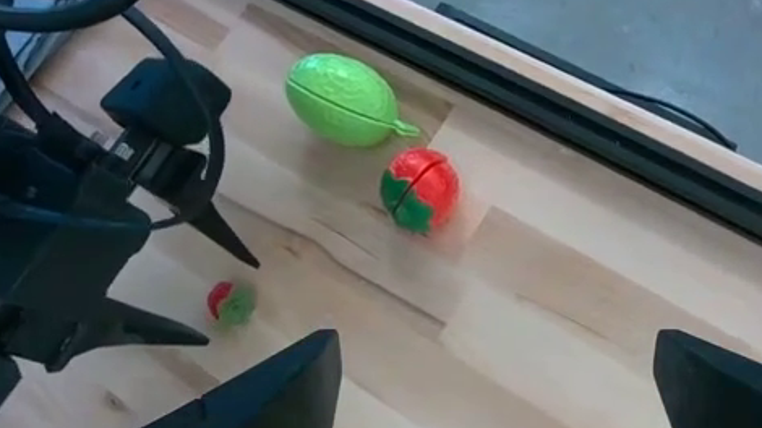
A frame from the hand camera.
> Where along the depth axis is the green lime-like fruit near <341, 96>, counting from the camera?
The green lime-like fruit near <341, 96> sits about 29.8 centimetres away.
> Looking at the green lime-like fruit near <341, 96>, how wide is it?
I'd put it at 5.1 centimetres.
